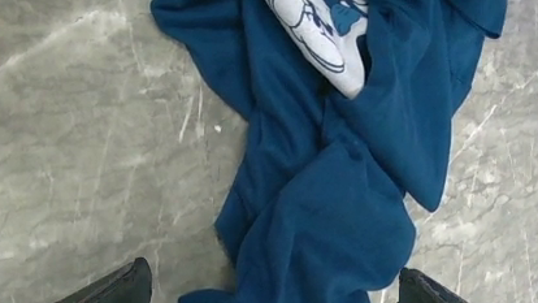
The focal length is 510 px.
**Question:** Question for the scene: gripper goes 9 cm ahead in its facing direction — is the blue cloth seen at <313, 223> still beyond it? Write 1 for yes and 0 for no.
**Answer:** 0

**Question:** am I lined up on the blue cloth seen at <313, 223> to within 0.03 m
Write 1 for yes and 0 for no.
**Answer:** 0

